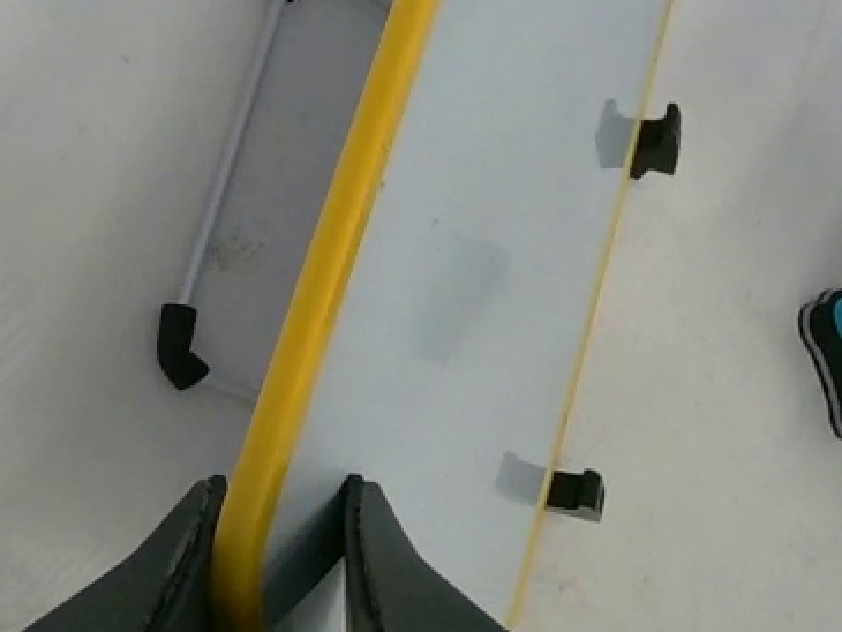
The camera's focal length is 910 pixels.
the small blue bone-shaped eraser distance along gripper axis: 8.3 inches
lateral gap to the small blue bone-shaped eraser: 9.5 inches right
